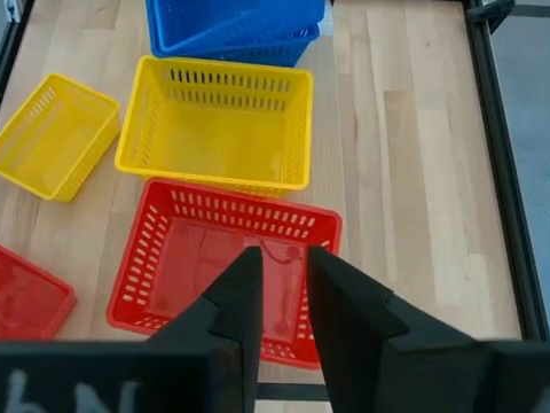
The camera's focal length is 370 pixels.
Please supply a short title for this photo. Colourful Plastic Baskets Beneath a Gripper
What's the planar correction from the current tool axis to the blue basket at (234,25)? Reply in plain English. I'd say 17 mm to the left and 91 mm up.
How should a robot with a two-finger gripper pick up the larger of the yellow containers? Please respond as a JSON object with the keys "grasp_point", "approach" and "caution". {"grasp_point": "the rim of one side wall", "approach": "from above, with one finger inside the wall and one outside", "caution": "grip gently to avoid bending the thin plastic, and avoid catching the neighbouring containers"}
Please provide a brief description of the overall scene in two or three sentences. Several plastic baskets in red, yellow and blue are arranged on a light wooden table with a dark edge. The dark fingers of a gripper extend into view from the bottom of the photo, over the larger red basket. Much of the right side of the table is clear.
